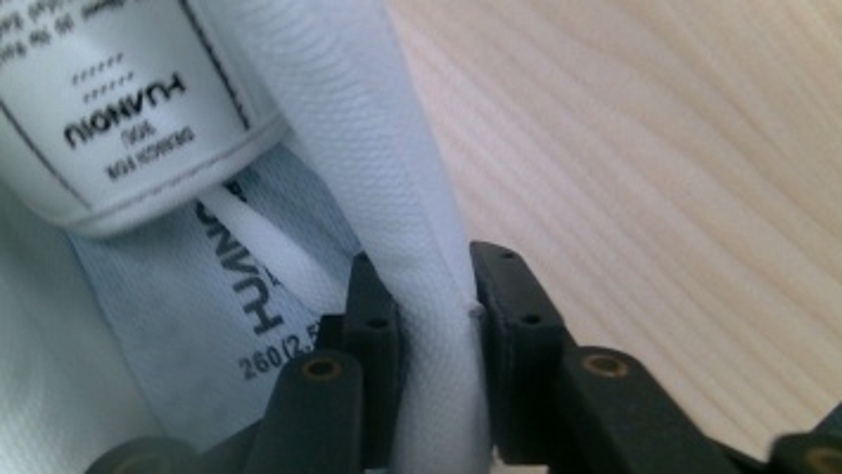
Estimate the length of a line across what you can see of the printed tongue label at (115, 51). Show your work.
True span ≈ 3.4 cm
Edges: (8, 115), (188, 9)
Span in the image = √((188 − 8)² + (115 − 9)²) = 209 px
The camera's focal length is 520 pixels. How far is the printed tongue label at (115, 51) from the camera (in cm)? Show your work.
Depth = focal length × true span / span in the image = 520 × 3.4 / 209 = 8.5 cm
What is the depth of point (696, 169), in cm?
15.9
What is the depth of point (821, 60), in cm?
15.9
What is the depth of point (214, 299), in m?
0.135
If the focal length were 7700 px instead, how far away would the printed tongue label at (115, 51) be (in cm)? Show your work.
Depth = focal length × true span / span in the image = 7700 × 3.4 / 209 = 125.3 cm
